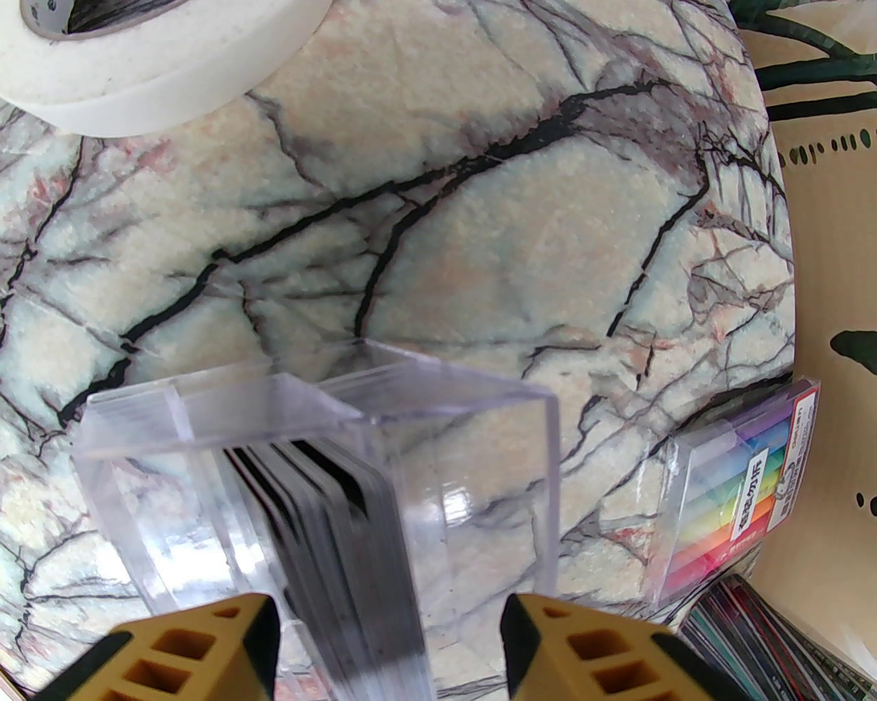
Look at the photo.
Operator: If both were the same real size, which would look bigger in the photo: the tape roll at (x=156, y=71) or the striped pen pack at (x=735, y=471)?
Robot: the tape roll
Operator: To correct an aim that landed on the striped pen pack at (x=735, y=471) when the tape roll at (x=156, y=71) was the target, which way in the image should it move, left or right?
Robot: left
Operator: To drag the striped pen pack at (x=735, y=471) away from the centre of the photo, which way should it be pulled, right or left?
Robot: right
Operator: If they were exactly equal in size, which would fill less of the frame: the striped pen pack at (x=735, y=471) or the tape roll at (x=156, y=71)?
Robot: the striped pen pack
